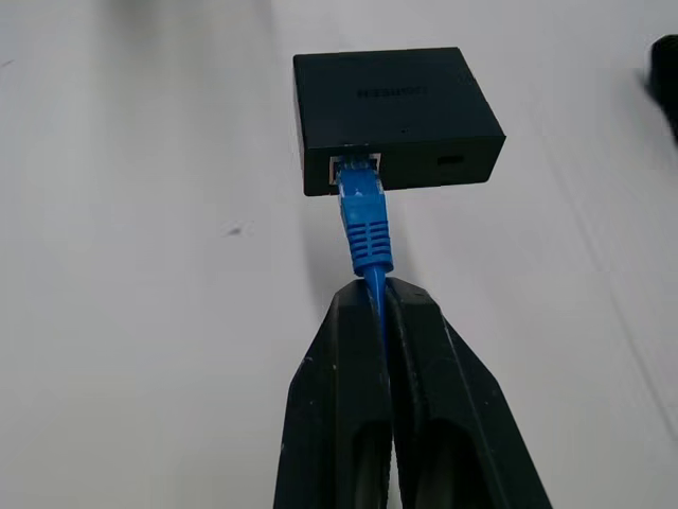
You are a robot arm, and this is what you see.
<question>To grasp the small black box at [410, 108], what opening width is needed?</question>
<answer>about 55 millimetres</answer>
